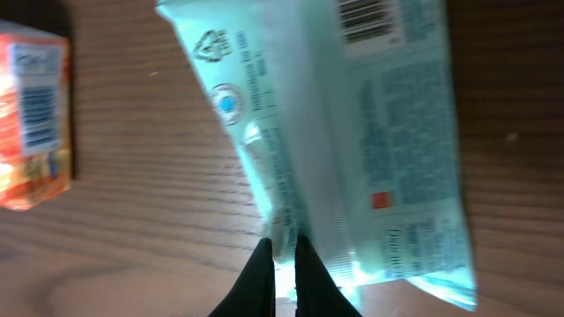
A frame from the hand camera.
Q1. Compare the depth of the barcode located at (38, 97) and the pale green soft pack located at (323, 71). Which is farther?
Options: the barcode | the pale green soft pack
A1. the barcode

